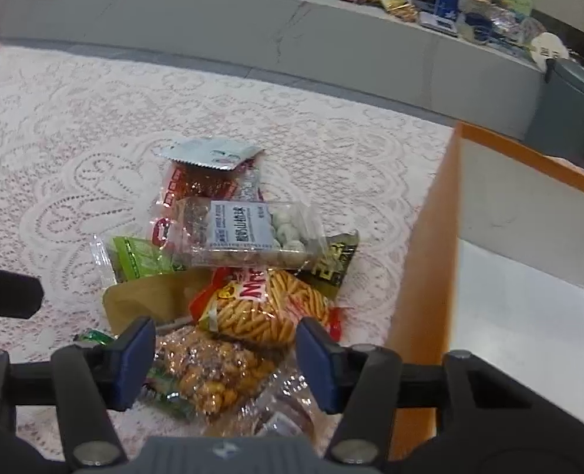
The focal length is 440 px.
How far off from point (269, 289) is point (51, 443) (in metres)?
0.17

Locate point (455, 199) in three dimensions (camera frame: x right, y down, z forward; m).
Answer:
(0.104, -0.023, 0.264)

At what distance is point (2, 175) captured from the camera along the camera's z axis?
1.217 ft

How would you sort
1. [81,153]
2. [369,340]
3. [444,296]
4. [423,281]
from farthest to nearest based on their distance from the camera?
1. [81,153]
2. [369,340]
3. [423,281]
4. [444,296]

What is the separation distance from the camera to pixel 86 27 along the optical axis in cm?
150.1

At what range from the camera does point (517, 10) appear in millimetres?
1377

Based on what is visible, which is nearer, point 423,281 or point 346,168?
point 423,281

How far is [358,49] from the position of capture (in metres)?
1.43

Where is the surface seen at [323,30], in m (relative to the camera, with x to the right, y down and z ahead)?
(0.126, -0.708, 1.407)

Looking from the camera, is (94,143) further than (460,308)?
Yes

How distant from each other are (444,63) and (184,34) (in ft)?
3.12

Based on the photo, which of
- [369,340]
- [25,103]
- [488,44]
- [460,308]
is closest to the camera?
[369,340]

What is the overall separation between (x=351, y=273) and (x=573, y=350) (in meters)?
0.23

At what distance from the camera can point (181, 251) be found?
278 millimetres

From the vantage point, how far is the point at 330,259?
12.18 inches

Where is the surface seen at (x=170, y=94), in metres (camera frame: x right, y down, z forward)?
(-0.152, -0.184, 0.529)

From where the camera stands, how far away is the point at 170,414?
0.814ft

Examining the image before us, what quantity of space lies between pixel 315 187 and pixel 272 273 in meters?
0.16

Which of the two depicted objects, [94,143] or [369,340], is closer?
[369,340]

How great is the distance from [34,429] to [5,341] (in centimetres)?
7.3

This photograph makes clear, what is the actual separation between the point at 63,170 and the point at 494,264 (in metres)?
0.43

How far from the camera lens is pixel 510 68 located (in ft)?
4.37

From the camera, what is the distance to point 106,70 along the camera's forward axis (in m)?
0.56
